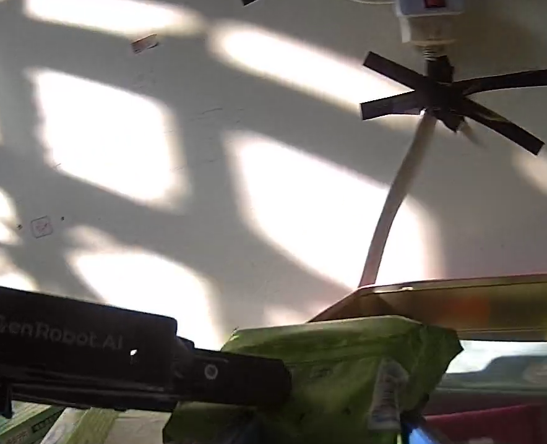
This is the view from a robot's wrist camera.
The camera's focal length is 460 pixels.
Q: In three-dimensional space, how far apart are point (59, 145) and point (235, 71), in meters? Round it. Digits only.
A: 0.23
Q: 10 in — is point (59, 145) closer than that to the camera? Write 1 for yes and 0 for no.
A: 0
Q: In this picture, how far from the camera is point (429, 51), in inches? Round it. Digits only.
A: 16
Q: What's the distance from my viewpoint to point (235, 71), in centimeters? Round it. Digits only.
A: 47
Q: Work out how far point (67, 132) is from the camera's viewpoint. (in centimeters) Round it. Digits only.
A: 51
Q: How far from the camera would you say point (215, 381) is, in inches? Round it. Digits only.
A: 5
